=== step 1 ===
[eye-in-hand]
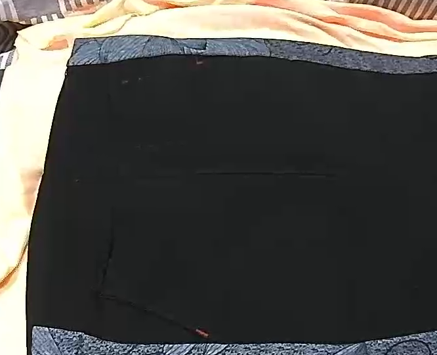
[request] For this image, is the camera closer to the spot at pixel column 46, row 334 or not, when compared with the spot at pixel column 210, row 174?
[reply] Yep
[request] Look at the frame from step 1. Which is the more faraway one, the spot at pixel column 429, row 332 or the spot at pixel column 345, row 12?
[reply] The spot at pixel column 345, row 12
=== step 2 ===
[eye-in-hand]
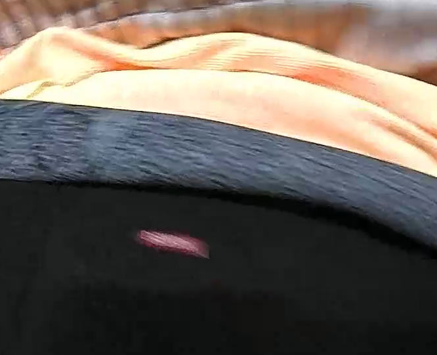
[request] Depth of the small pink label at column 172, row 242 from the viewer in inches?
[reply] About 5.8 in
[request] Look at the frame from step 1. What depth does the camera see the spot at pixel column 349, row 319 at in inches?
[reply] About 11.4 in
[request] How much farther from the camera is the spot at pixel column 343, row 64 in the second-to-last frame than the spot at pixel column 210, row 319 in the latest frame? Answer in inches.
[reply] 12.4 in
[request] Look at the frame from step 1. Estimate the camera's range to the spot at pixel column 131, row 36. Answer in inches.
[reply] About 17.9 in
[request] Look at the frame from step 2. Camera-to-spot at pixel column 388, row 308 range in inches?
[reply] About 5.2 in
